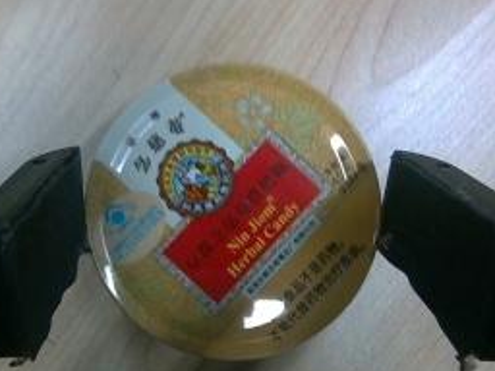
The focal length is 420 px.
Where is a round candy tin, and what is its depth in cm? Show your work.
Pixel: (232, 194)
Endpoints: (232, 66), (232, 358)
Size in pixels = 358 − 66 = 292 px
Physical size ≈ 6.9 cm
Distance from the camera = focal length × physical size ÷ size in pixels = 420 × 6.9 ÷ 292 = 9.9 cm
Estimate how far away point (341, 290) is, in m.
0.10
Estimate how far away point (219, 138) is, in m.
0.10
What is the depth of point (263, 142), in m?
0.09
